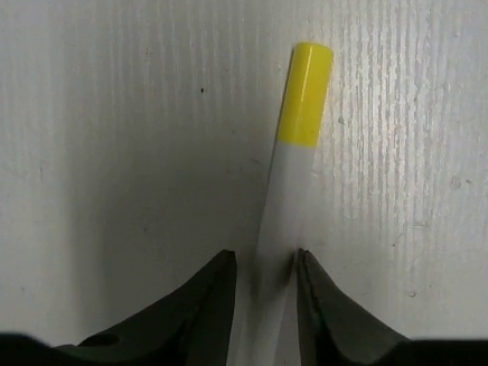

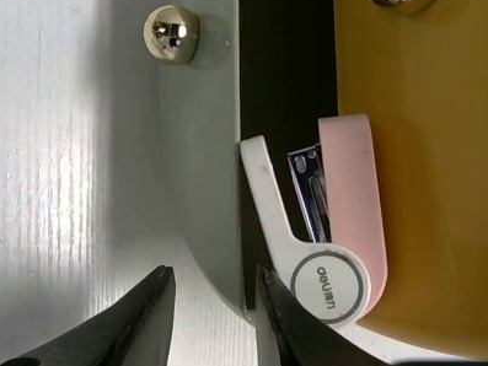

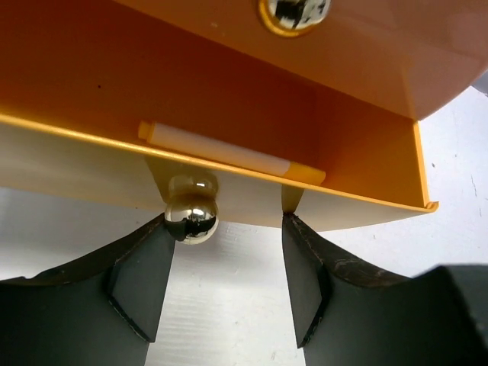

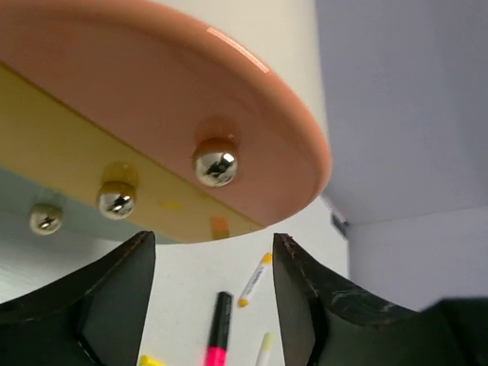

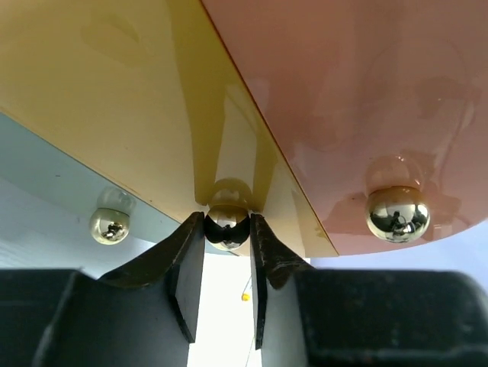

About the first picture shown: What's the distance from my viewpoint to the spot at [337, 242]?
Judging by eye, the spot at [337, 242] is 146 mm from the camera.
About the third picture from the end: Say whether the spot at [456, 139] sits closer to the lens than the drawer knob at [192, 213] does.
no
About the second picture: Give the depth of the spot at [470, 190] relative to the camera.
Along the camera's viewing axis, the spot at [470, 190] is 131 mm out.
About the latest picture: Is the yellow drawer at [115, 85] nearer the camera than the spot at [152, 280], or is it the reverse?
Depth-wise, of the yellow drawer at [115, 85] and the spot at [152, 280], the nearer is the spot at [152, 280].
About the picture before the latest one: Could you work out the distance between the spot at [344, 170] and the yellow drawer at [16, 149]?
The distance of the spot at [344, 170] from the yellow drawer at [16, 149] is about 752 mm.
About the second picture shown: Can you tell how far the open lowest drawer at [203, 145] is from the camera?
Along the camera's viewing axis, the open lowest drawer at [203, 145] is 176 mm out.
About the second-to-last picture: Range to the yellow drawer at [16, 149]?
The depth of the yellow drawer at [16, 149] is 192 mm.
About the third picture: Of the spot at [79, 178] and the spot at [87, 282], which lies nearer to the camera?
When the spot at [79, 178] and the spot at [87, 282] are compared by distance to the camera, the closer is the spot at [87, 282].
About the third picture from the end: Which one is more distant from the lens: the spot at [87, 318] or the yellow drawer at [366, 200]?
From the camera's viewpoint, the farther of the spot at [87, 318] and the yellow drawer at [366, 200] is the yellow drawer at [366, 200].
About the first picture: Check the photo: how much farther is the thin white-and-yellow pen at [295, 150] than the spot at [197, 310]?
Measured from the camera, the thin white-and-yellow pen at [295, 150] sits behind the spot at [197, 310] by 52 mm.
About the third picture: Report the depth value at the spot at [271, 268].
The depth of the spot at [271, 268] is 293 mm.
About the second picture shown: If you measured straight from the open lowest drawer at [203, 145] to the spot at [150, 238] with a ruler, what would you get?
The direct distance between the open lowest drawer at [203, 145] and the spot at [150, 238] works out to 80 mm.
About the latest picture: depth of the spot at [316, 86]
Seen from the camera, the spot at [316, 86] lies at a depth of 77 mm.
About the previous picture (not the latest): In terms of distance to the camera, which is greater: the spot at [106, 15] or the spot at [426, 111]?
As for the spot at [106, 15] and the spot at [426, 111], the farther away is the spot at [426, 111].
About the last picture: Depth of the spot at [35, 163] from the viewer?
The spot at [35, 163] sits 134 mm from the camera.
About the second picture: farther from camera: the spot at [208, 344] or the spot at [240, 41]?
From the camera's viewpoint, the farther of the spot at [208, 344] and the spot at [240, 41] is the spot at [208, 344].
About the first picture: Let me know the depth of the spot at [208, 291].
The distance from the camera to the spot at [208, 291] comes out to 104 mm.
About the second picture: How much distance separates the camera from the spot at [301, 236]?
In camera coordinates, the spot at [301, 236] has a depth of 145 mm.
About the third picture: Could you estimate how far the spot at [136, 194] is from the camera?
The range from the camera to the spot at [136, 194] is 140 mm.
